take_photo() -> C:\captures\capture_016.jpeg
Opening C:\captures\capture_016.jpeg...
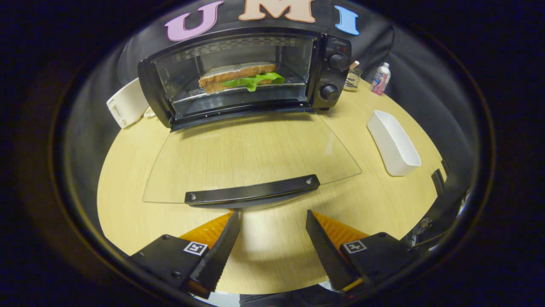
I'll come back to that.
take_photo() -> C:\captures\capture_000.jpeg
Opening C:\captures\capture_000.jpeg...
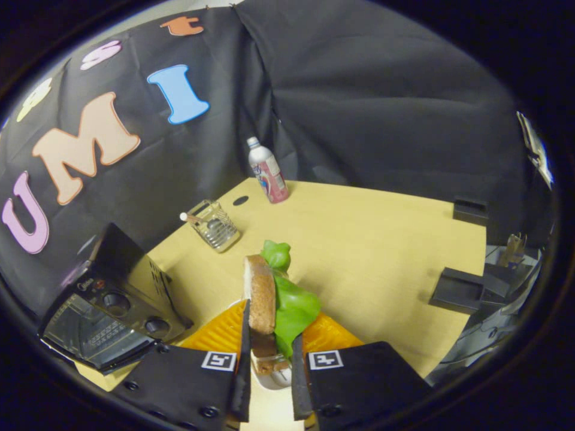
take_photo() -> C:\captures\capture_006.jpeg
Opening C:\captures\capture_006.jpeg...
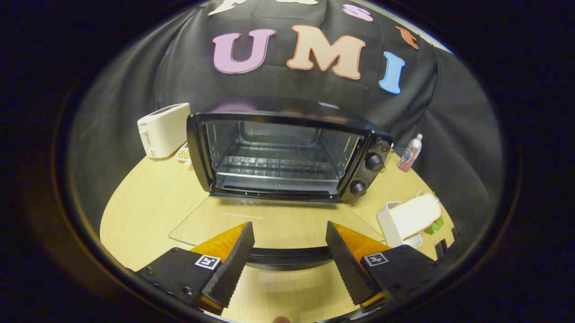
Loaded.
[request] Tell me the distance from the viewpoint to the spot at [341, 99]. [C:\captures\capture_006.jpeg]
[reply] 63.1 cm
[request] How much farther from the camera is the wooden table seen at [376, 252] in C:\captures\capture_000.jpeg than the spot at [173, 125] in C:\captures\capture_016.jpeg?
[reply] 7.9 cm
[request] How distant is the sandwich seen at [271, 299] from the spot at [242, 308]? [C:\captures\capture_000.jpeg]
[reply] 2.6 cm
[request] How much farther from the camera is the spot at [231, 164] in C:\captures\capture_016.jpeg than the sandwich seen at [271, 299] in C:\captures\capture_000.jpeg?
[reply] 8.5 cm
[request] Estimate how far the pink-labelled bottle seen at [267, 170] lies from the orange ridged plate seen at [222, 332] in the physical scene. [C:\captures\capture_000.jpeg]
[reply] 41.8 cm
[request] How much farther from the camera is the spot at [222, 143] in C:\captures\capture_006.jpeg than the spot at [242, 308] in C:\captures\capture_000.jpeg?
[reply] 13.6 cm
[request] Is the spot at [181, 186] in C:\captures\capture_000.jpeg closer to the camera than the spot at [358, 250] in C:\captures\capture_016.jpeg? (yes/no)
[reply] No
